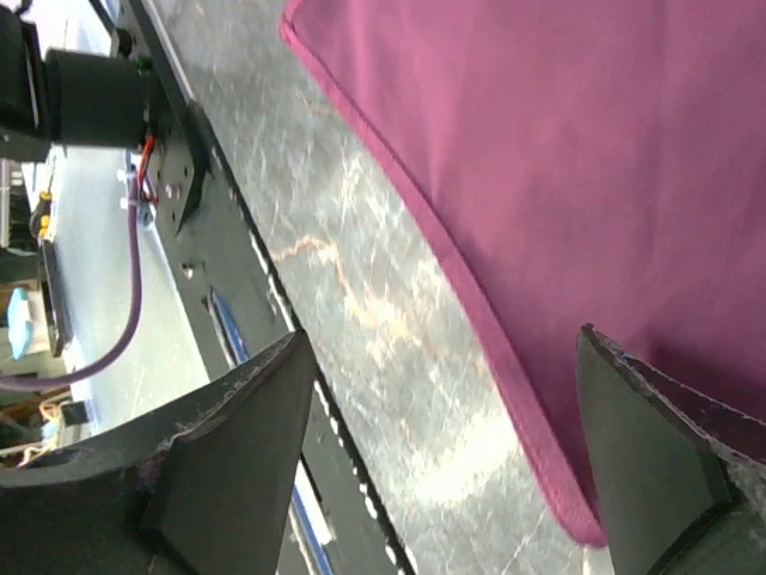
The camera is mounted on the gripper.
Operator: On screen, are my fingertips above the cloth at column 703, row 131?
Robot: nope
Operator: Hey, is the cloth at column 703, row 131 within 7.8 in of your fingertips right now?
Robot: yep
